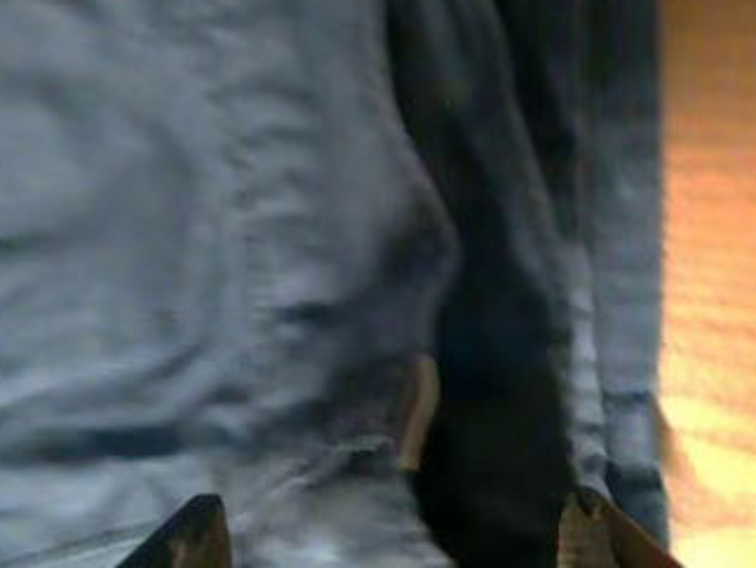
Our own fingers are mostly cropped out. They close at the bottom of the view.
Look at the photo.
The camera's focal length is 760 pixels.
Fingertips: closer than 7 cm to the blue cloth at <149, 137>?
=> nope
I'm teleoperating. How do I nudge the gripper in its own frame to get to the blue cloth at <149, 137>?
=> left 5.4 cm; up 2.9 cm; forward 9.3 cm
